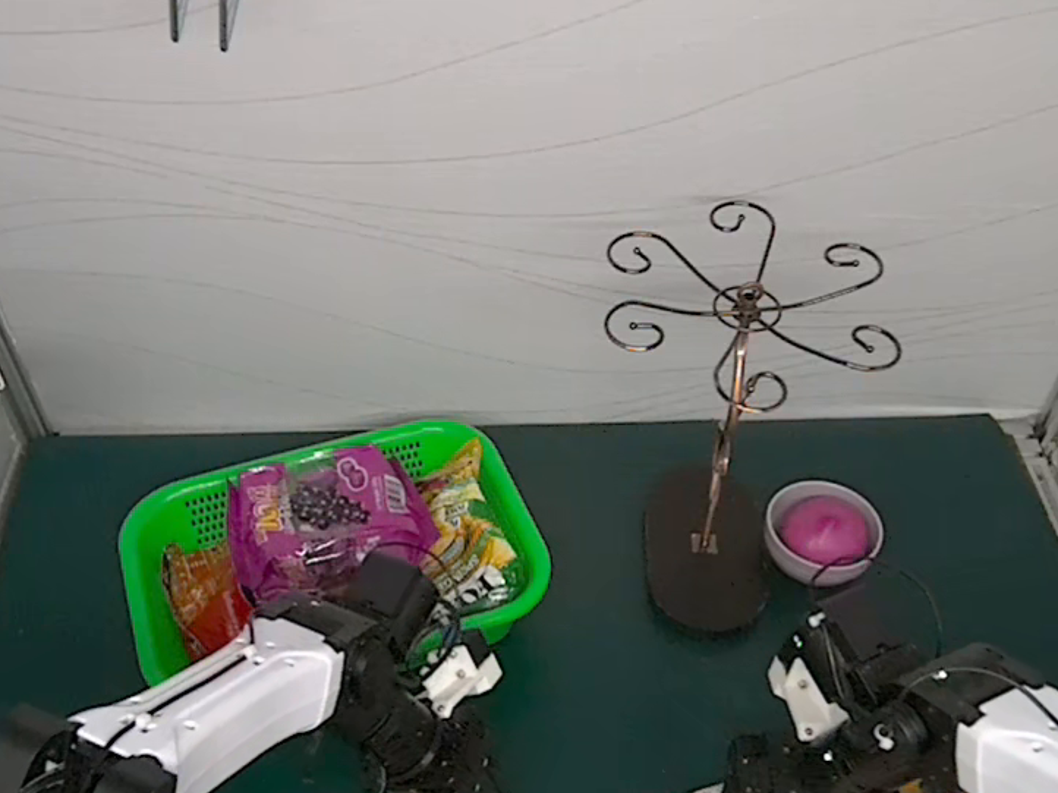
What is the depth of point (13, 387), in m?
1.186
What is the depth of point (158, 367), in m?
1.179
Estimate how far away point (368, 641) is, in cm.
68.1
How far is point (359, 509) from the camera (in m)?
1.031
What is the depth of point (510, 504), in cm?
105.6
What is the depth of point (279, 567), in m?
0.999
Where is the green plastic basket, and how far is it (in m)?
(204, 516), 1.079 m
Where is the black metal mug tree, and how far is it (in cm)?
(709, 544), 110.9 cm
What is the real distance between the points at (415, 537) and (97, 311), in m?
0.437
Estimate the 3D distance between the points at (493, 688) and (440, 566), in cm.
20.1
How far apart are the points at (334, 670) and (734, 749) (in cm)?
31.8
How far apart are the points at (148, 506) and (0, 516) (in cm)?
25.3
